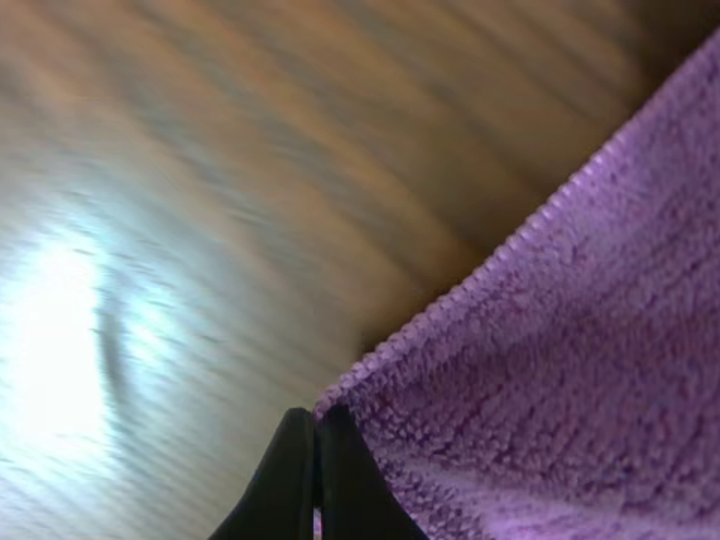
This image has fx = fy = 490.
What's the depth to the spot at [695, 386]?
The depth is 0.113 meters.
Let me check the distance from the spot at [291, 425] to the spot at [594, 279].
Best guess: 0.071 meters.
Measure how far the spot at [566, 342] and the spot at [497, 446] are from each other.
Around 0.027 meters.
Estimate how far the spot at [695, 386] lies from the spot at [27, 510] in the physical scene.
It's about 0.167 meters.
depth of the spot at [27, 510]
Depth: 0.122 meters.
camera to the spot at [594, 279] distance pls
About 0.109 meters.
